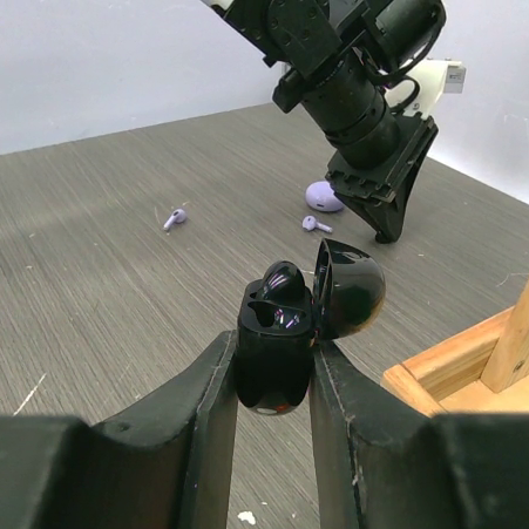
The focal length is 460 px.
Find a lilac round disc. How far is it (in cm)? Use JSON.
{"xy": [321, 198], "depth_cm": 52.7}
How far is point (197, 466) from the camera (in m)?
0.075
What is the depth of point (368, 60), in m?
0.352
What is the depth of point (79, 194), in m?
0.539
